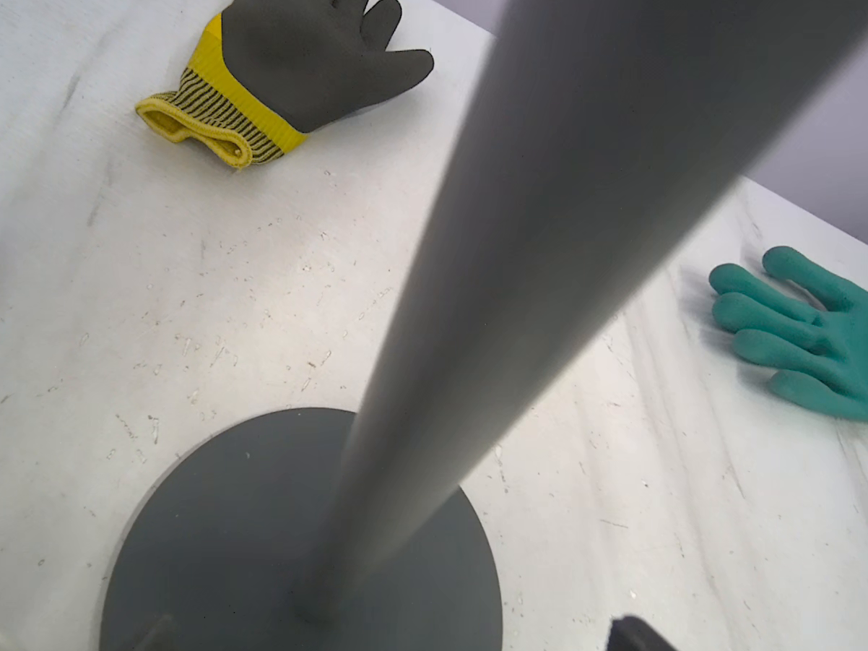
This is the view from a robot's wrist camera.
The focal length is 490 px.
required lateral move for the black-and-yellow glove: left
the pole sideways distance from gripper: 2.0 centimeters to the right
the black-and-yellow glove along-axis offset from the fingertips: 28.2 centimeters
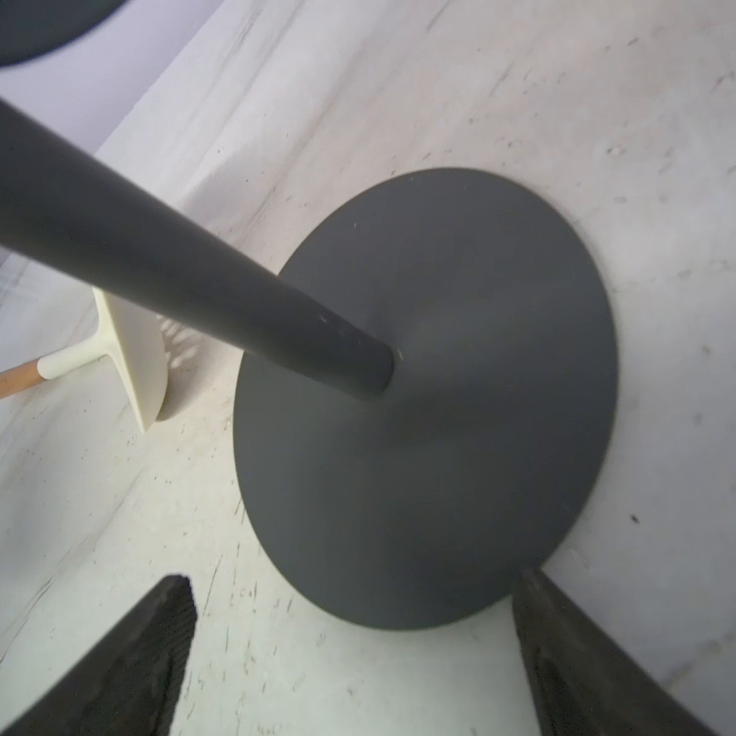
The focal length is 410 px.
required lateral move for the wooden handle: left
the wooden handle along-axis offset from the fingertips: 24.5 centimeters
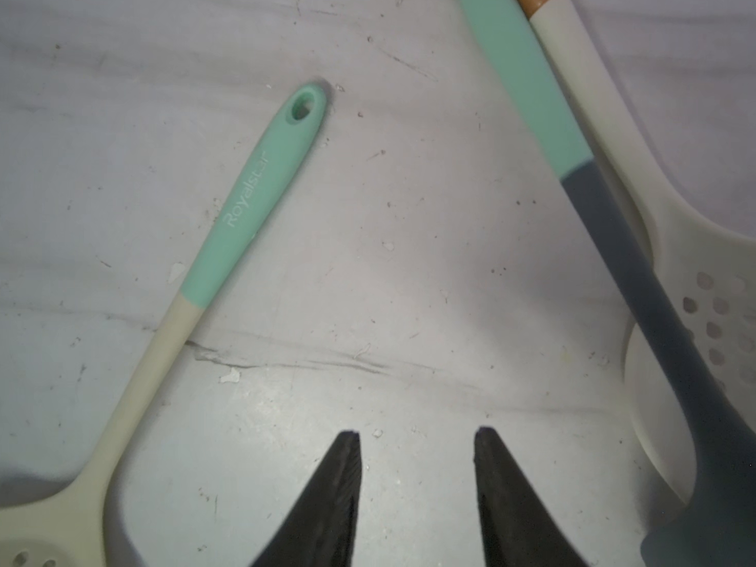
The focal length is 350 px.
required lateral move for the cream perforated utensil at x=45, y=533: left
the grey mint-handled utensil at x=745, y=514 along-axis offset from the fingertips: 1.1 centimeters
